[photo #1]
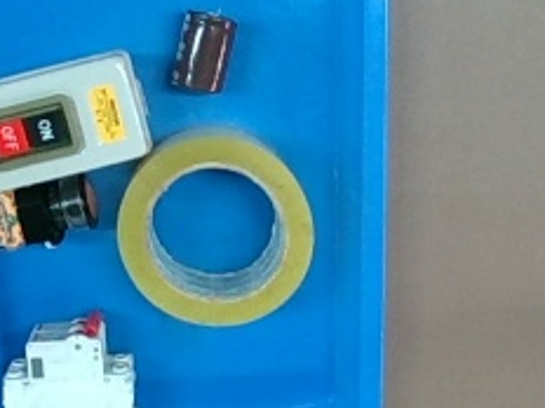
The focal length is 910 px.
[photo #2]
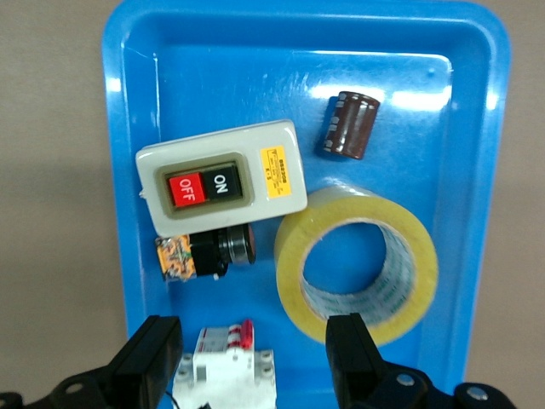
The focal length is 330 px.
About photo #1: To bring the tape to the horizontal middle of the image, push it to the right.
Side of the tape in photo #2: right.
